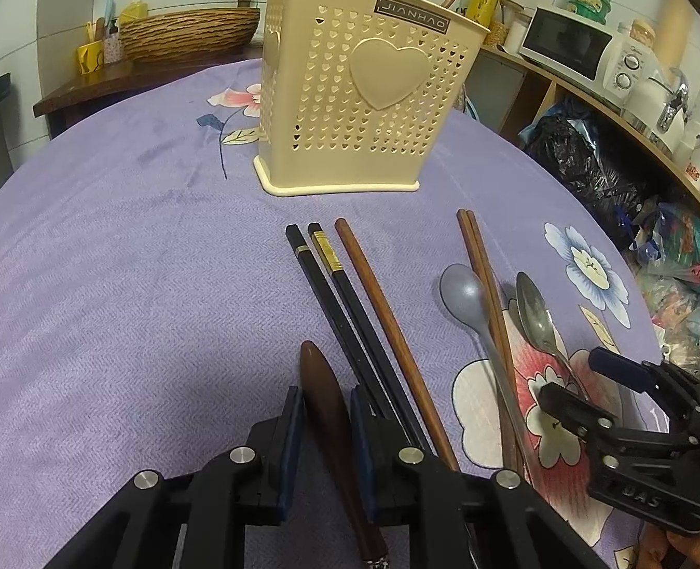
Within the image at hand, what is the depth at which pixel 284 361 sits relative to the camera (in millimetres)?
135

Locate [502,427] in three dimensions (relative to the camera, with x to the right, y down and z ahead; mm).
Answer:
(79, 70, 136)

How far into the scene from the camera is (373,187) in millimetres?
241

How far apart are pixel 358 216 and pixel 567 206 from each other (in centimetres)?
35.4

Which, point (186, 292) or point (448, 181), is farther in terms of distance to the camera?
point (448, 181)

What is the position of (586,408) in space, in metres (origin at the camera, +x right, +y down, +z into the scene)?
(0.124, 0.059, 0.121)

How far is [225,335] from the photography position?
13.6 centimetres

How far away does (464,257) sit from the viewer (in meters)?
0.217

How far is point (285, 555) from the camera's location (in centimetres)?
8.2

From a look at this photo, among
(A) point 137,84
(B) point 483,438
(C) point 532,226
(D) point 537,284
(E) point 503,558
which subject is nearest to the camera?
(E) point 503,558

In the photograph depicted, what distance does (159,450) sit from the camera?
9.5 centimetres

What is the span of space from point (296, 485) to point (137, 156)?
10.92 inches

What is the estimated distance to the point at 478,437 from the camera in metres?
0.131

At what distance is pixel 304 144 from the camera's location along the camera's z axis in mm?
192

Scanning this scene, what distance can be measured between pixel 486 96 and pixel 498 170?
0.993 meters

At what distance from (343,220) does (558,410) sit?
17.3 cm

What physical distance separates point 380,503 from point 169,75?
0.803m

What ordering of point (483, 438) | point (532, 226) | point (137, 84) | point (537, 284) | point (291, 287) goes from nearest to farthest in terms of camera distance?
point (483, 438) → point (291, 287) → point (537, 284) → point (532, 226) → point (137, 84)

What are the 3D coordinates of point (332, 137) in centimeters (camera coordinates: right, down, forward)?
(-1.0, -9.9, 19.8)

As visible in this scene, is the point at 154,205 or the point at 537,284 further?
the point at 537,284

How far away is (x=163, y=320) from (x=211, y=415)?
5.3 centimetres

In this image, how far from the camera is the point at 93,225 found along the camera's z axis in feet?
0.518

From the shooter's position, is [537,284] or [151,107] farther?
[151,107]
